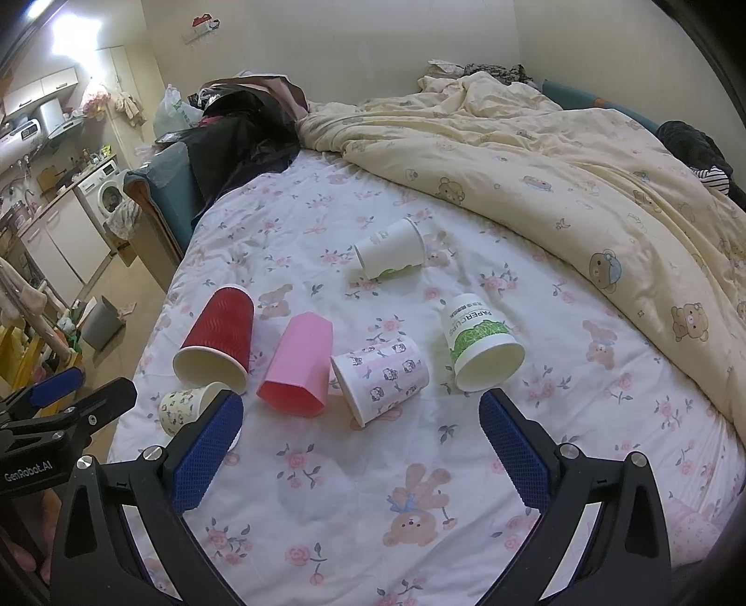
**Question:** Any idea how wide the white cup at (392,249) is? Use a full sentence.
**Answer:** Edge to edge, the white cup at (392,249) spans 5.6 centimeters.

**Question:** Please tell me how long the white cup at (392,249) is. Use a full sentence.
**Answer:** In the real world, the longest dimension of the white cup at (392,249) is about 8.4 centimeters.

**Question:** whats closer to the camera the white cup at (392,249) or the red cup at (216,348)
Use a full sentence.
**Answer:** In the depth comparison of the white cup at (392,249) and the red cup at (216,348), the closer one is the red cup.

